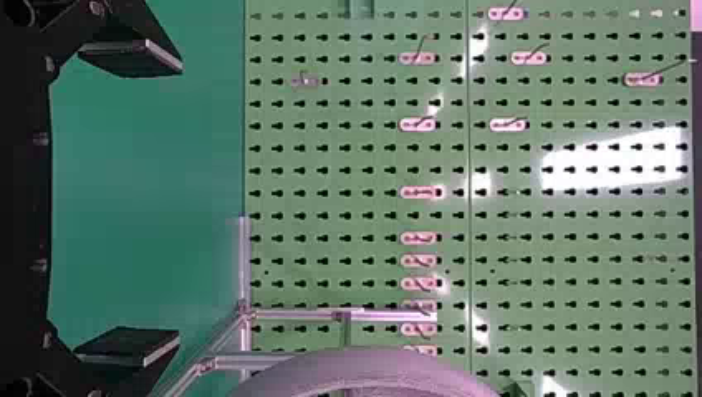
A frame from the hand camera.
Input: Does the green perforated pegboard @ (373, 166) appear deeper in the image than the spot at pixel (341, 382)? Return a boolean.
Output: true
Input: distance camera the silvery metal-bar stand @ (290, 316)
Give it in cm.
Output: 75 cm
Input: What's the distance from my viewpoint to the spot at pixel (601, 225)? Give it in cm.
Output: 77 cm
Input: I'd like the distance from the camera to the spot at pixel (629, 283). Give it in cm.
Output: 77 cm
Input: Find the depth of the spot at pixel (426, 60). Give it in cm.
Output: 77 cm
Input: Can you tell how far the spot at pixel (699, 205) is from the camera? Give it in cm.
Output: 86 cm
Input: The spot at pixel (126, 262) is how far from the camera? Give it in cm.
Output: 37 cm
